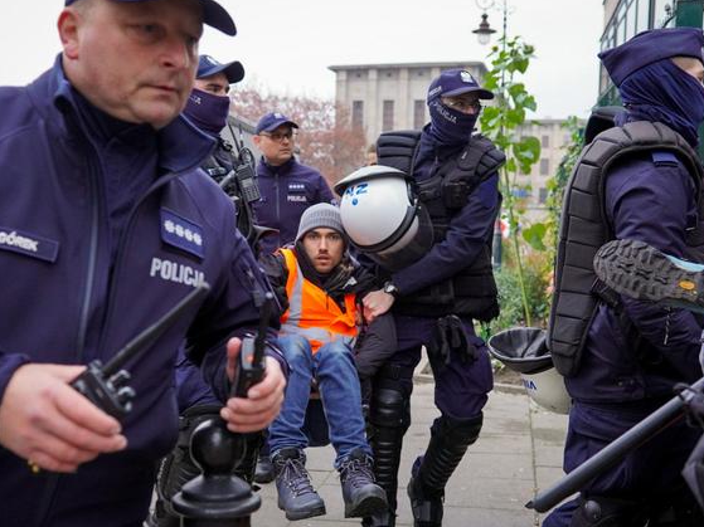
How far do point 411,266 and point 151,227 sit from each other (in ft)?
8.67

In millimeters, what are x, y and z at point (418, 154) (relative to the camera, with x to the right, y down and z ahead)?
(340, -559, 4741)

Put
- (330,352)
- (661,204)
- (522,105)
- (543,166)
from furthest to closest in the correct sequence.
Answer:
(543,166) > (522,105) > (330,352) > (661,204)

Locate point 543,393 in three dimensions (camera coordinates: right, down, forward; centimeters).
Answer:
(82, 55, 399)

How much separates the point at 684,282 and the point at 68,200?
151 cm

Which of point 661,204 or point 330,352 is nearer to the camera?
point 661,204

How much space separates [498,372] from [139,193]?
745 centimetres

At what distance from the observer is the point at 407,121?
68.2 metres

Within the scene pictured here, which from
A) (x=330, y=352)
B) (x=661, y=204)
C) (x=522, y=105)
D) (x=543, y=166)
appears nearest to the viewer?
(x=661, y=204)

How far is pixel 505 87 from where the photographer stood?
9.99 metres

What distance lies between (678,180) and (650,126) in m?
0.23

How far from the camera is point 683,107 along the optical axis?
3.29 m

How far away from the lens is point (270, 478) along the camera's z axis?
5.62m

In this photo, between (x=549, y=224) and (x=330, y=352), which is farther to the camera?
(x=549, y=224)

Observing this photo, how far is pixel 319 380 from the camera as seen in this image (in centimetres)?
428

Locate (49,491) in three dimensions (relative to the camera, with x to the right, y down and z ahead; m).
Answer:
(-0.58, 0.44, 1.76)

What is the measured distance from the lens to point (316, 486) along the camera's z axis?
5.59 meters

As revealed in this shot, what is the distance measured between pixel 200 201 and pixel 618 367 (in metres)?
1.74

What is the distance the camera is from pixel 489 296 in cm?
470

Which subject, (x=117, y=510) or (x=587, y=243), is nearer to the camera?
(x=117, y=510)

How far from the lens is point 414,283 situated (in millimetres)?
4452

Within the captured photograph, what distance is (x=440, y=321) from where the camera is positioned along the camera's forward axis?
4544mm

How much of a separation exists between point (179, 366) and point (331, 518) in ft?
6.14
